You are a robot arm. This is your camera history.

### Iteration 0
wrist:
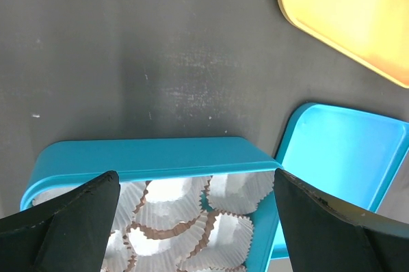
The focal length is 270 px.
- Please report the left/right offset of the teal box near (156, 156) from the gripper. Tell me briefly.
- Maybe 2.6 centimetres to the left.

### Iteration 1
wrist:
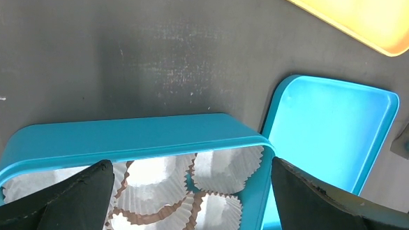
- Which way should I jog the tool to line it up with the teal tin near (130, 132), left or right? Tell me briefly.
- Going by the photo, left.
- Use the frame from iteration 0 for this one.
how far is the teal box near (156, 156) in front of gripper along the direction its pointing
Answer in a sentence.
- The teal box near (156, 156) is 2.9 centimetres ahead.
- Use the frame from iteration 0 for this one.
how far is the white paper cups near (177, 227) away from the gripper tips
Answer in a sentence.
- It measures 9.2 centimetres.
